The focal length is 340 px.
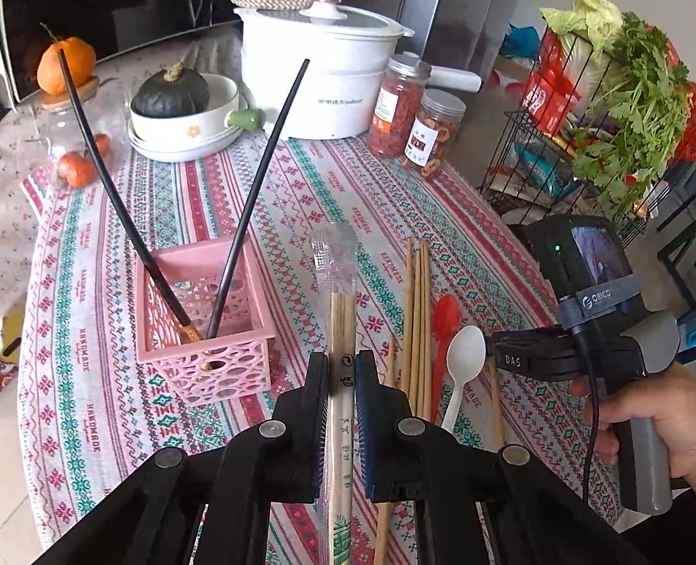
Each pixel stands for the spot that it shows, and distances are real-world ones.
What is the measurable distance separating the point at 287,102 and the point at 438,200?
0.295 meters

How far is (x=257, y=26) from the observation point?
1.060ft

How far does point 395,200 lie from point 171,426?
35.2cm

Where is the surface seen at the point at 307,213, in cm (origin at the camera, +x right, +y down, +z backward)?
(-4.5, -7.8, -37.6)

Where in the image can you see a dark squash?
(171, 91)

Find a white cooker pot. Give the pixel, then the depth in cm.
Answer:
(320, 85), 37.7 cm

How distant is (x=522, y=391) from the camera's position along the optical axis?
0.282 meters

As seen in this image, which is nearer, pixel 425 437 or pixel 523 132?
pixel 425 437

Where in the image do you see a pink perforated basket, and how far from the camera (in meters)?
(220, 367), 0.197 meters

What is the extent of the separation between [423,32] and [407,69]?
0.895 feet

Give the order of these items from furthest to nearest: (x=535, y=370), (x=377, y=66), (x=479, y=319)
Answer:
(x=377, y=66), (x=479, y=319), (x=535, y=370)

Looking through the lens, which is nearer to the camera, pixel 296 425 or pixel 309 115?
pixel 296 425

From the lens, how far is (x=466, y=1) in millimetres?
545

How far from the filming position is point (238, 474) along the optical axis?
6.2 cm

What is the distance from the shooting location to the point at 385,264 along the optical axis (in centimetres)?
35.1

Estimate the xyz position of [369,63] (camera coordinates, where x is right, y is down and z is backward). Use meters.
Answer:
(0.029, -0.281, -0.371)

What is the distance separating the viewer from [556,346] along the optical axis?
18.1cm

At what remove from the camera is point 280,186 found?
0.394m

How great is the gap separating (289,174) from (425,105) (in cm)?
19.4

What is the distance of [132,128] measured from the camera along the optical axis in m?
0.355
